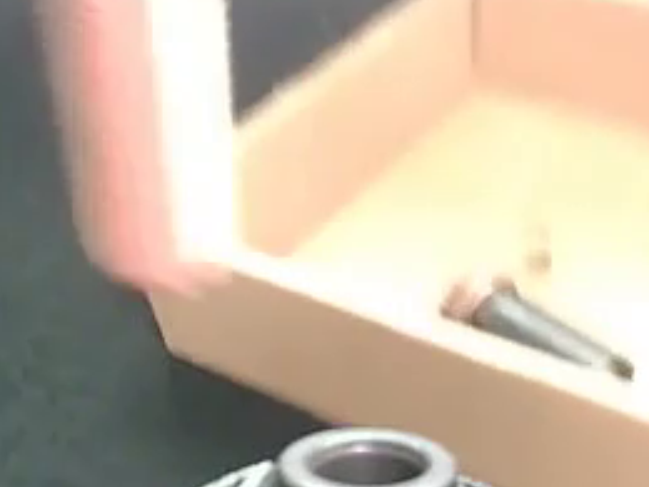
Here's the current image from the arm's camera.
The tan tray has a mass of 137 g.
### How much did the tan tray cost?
Can't tell from the photo.

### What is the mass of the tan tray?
137 g

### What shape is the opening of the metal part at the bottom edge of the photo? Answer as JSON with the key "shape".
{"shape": "round"}

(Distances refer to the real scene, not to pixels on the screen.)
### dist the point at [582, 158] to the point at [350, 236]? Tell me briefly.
About 7.7 cm.

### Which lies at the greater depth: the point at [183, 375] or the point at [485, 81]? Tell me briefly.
The point at [485, 81], I'd say.

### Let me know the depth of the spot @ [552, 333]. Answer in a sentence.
The spot @ [552, 333] sits about 25.7 cm away.

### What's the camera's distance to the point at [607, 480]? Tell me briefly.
Looks like 21.3 cm.

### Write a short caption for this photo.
A grey metal part lies in a tan tray on a dark surface, with a metal ring in front.

